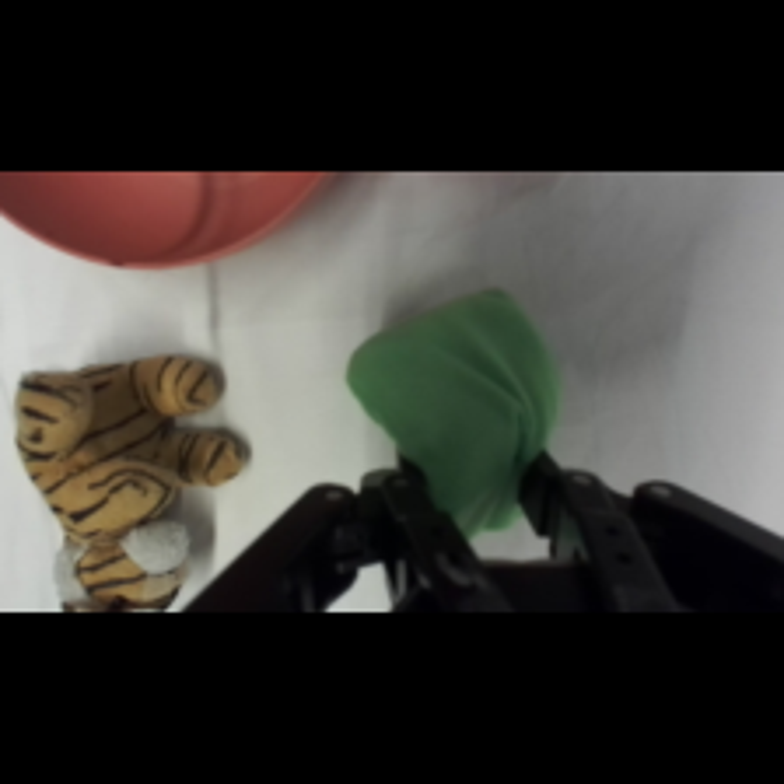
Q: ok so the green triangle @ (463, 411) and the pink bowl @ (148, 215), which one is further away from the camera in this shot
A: the pink bowl
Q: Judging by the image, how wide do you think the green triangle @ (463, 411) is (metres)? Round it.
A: about 0.06 metres
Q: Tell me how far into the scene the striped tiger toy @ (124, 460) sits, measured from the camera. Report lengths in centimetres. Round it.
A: about 18 centimetres
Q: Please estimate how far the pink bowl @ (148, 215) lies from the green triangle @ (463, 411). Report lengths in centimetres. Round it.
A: about 16 centimetres
